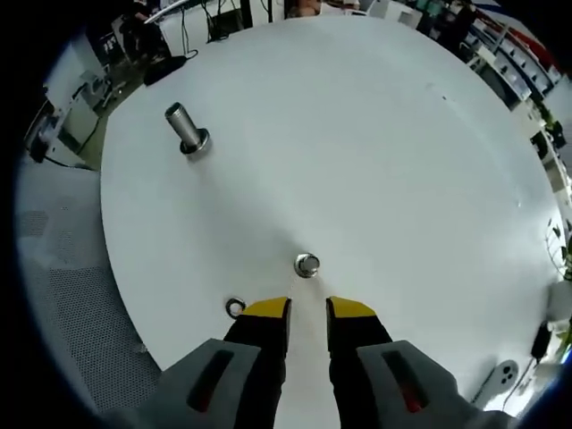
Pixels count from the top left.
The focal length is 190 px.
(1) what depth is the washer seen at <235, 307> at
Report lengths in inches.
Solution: 5.4 in
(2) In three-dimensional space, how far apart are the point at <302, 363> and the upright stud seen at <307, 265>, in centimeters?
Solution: 8.8 cm
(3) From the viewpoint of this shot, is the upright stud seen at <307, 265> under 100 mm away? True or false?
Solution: false
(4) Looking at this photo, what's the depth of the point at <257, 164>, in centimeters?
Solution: 17.3 cm
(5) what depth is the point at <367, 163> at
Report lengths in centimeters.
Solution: 17.5 cm
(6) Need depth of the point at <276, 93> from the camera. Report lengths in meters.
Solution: 0.203 m
